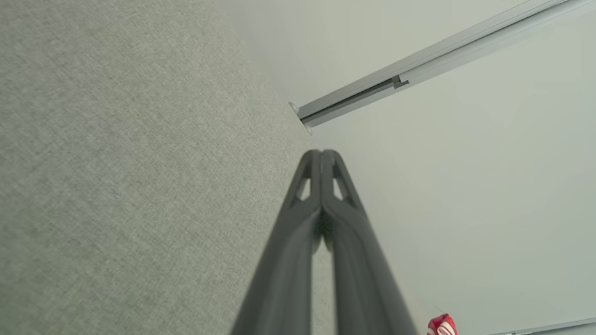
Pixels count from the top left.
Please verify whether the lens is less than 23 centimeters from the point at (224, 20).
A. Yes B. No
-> B
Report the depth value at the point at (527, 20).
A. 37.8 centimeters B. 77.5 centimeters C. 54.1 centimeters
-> C
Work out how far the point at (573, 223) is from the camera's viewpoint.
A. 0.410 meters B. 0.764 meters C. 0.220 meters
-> B
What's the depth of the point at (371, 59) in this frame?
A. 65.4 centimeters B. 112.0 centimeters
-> A
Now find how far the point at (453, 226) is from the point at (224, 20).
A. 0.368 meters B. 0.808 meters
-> B
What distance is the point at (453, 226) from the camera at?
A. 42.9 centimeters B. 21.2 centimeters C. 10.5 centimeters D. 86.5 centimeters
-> D
